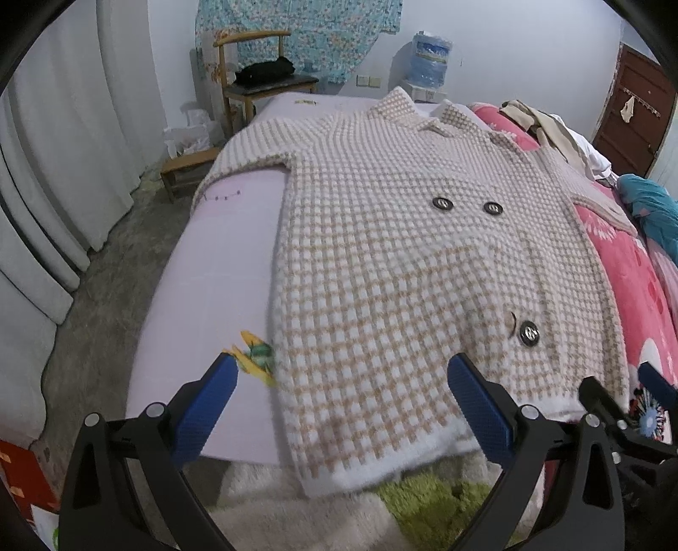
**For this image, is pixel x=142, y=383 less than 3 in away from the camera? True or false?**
false

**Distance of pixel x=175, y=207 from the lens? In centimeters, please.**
99.6 cm

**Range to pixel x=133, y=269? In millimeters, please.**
799 mm

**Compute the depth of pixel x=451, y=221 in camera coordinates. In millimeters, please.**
251 mm

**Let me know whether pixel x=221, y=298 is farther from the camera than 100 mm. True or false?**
true

